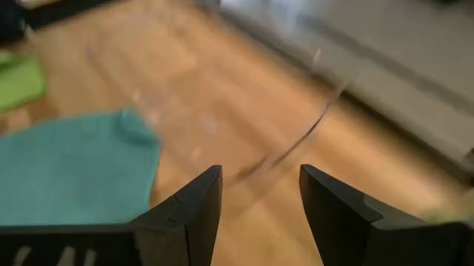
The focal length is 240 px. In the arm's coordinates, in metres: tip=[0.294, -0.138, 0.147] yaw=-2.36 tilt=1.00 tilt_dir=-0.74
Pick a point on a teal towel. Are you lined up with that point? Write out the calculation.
Teal towel: pixel (75, 170)
Going straight down, the gripper lands at: (260, 248)
Gap right in the picture ≈ -0.216 m
Gap up in the picture ≈ 0.083 m
Picture right, in the arm's axes = (cos(yaw), sin(yaw)) = (cos(-2.36), sin(-2.36)) = (-0.710, -0.704)
Picture up, in the arm's axes = (-sin(yaw), cos(yaw)) = (0.704, -0.710)
Move = gap right * picture right + gap up * picture up = -0.216 * (-0.710, -0.704) + 0.083 * (0.704, -0.710) = (0.212, 0.093) m
New position = tip + move = (0.294, -0.138) + (0.212, 0.093) = (0.506, -0.045) m
Length of the move = sqrt(0.212^2 + 0.093^2) = 0.232 m
Lined up (within 0.02 m)? 0.232 >= 0.02, so no
